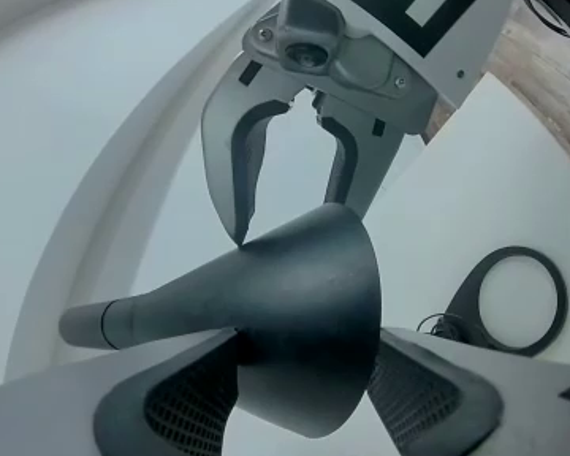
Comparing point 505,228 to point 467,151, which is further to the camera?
point 467,151

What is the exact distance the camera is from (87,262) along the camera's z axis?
1.771 ft

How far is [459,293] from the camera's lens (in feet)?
0.935

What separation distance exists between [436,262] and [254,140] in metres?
0.352

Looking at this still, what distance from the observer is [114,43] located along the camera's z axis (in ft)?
2.719

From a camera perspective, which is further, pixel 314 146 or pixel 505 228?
pixel 314 146

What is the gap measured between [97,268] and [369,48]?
28.30 inches

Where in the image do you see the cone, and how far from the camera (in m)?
(295, 317), 0.095 m

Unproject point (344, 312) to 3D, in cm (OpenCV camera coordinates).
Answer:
(2.3, 3.3, 8.9)

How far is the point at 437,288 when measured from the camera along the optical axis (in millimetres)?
328

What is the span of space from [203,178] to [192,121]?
1.037 ft

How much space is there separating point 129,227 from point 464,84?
74.9cm

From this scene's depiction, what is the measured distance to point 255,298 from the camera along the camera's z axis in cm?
10.3

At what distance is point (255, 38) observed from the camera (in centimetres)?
8.9

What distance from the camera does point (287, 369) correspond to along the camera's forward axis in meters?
0.095

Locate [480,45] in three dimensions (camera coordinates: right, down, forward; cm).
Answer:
(7.5, -7.1, 6.0)

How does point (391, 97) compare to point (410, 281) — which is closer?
point (391, 97)

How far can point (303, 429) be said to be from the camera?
0.103m
